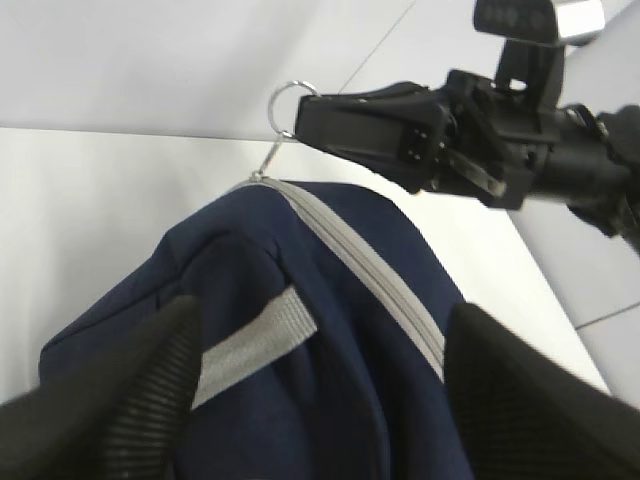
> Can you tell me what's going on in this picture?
A black robot gripper reaches in from the upper right to a ring attached to a dark blue fabric item with grey strips, while two blurry dark fingers frame the bottom of the view.
> Is it pixel x=526, y=396 or pixel x=554, y=66 that's farther from the camera? Reply in plain English.
I'd go with pixel x=554, y=66.
> From the camera's viewpoint, is pixel x=124, y=28 closer in than the bag near x=250, y=251? True or false?
false
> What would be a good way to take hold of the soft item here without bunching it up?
Gently, by the ring at its top
> How far is pixel x=492, y=146 from me, looking through this camera? Reply in plain English.
I'd say 8.8 inches.
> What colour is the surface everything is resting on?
White
> Camera distance of pixel x=539, y=254? Reply in plain English.
Close to 29.4 inches.
